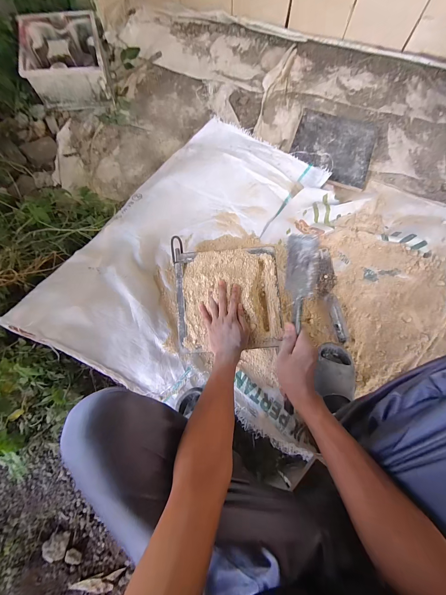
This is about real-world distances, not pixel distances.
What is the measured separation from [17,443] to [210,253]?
2.161 feet

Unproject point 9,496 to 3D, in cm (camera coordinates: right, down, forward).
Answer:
(-50.8, 47.1, 56.7)

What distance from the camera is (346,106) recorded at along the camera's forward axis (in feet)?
2.593

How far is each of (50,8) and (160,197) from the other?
28.65 inches

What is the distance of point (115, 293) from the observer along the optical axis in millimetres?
643

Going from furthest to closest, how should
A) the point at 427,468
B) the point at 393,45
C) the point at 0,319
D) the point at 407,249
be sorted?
the point at 393,45 → the point at 407,249 → the point at 0,319 → the point at 427,468

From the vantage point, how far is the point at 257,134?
30.20 inches

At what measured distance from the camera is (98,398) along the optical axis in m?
0.293

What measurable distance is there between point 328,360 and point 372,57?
1024 millimetres

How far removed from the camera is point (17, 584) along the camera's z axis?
529 mm

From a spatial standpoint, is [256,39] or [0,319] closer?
[0,319]

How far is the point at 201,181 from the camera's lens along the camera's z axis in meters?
0.726

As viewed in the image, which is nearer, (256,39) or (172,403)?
(172,403)

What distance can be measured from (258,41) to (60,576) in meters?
1.651

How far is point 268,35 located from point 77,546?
1.615m

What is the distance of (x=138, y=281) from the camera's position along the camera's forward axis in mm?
657

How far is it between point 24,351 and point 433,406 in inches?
29.96

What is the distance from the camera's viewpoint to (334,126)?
0.760 metres

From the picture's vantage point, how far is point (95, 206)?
729 mm

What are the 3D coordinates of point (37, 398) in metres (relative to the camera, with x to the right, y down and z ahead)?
(-0.474, 0.258, 0.610)

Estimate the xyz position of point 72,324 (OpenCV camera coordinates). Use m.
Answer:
(-0.373, 0.068, 0.593)

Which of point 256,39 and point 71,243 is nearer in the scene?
point 71,243

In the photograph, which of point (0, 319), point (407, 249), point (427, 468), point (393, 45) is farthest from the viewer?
point (393, 45)
